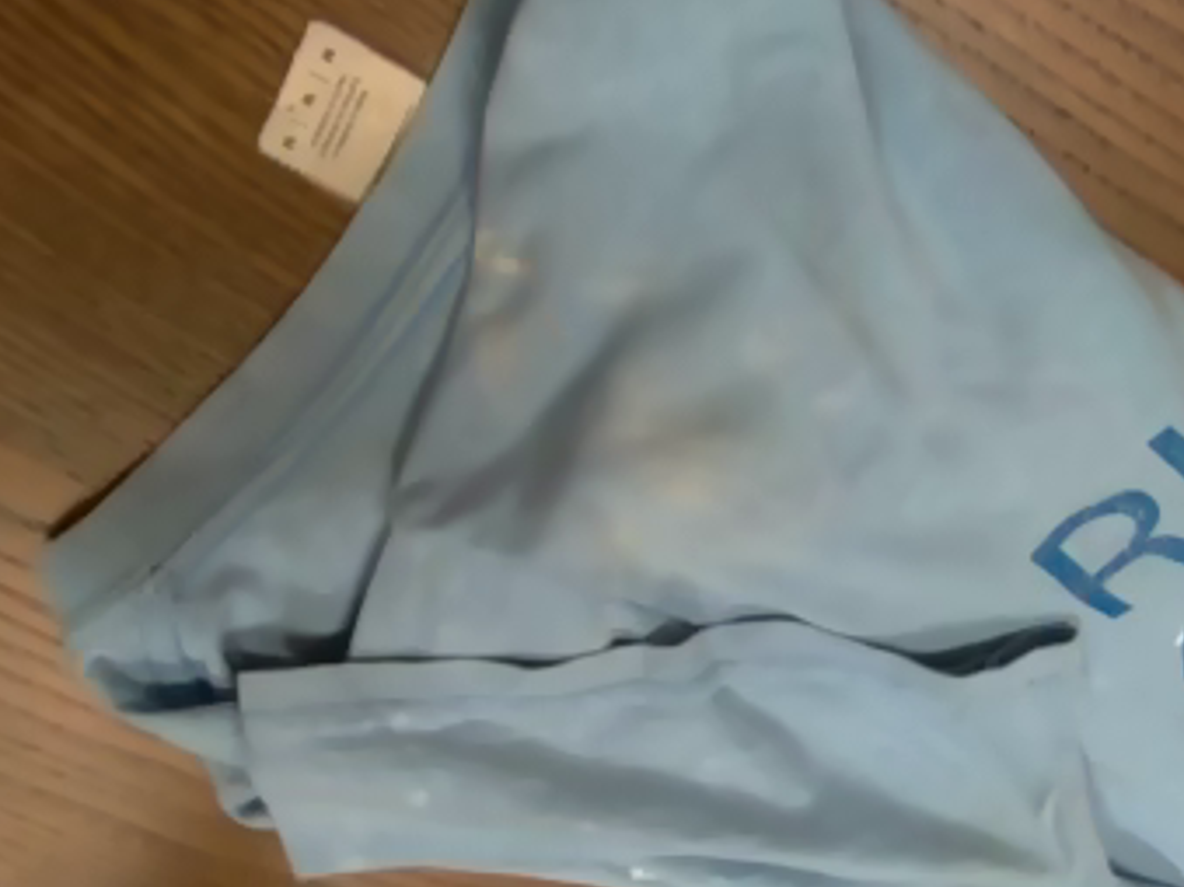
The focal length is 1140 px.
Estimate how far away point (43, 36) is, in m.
0.21
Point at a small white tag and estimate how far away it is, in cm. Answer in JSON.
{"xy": [347, 99], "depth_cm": 21.8}
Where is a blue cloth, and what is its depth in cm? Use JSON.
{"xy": [728, 417], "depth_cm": 25.1}
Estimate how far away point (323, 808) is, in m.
0.28
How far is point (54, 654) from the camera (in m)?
0.27
